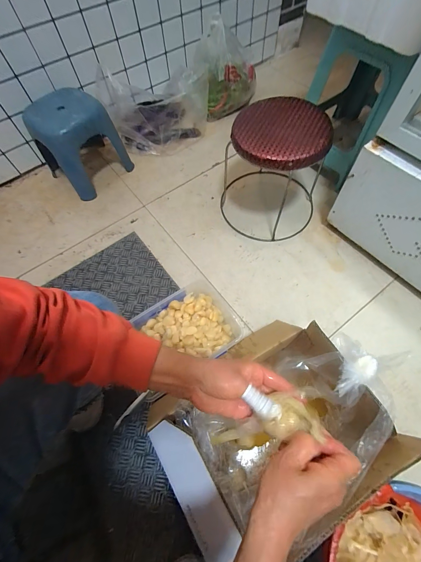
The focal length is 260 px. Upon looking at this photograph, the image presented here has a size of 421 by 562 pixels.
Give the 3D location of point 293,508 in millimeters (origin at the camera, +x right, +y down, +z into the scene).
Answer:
(74, 203, 233)

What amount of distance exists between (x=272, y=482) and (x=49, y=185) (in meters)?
1.243

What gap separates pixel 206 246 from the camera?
0.939 m

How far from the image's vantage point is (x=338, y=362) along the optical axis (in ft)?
1.484

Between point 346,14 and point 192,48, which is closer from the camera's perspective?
point 346,14

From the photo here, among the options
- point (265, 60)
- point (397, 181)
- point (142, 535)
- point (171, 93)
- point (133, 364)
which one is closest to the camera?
point (133, 364)

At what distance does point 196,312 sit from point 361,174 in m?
0.602

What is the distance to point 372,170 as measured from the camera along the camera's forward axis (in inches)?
27.30

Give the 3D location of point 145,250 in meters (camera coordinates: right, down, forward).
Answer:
(-0.236, -0.112, 0.944)

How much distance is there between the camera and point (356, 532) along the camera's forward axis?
45.3cm

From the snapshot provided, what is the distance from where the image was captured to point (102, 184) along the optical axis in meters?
1.086

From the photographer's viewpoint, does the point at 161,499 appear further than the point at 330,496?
Yes

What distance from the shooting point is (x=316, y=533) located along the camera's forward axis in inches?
13.82

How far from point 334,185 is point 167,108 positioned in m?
0.717

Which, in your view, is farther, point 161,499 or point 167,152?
point 167,152

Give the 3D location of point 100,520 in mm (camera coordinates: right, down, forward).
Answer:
(-254, 556, 605)

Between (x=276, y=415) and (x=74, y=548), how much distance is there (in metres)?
0.642

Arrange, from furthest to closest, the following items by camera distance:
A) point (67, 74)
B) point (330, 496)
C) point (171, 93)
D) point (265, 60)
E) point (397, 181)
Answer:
point (265, 60) > point (171, 93) > point (67, 74) > point (397, 181) > point (330, 496)

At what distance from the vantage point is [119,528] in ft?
1.977

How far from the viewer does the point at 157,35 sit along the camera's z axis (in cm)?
102.0

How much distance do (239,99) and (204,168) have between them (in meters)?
0.390

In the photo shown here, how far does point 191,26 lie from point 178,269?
101.2 centimetres

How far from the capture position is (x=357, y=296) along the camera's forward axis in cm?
83.4
